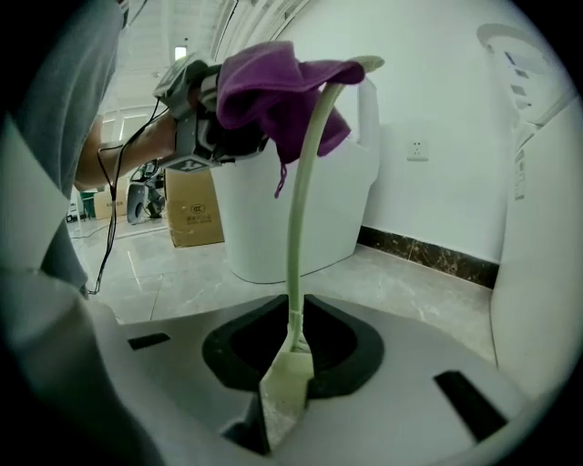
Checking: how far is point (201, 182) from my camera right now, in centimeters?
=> Point (201, 182) sits about 52.3 cm away.
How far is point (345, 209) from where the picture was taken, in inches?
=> Close to 16.3 in.
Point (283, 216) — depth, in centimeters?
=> Close to 29.7 cm.
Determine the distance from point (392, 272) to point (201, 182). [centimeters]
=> Around 83.7 cm.
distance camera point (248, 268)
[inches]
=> Approximately 12.9 in.
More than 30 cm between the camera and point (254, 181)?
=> nope
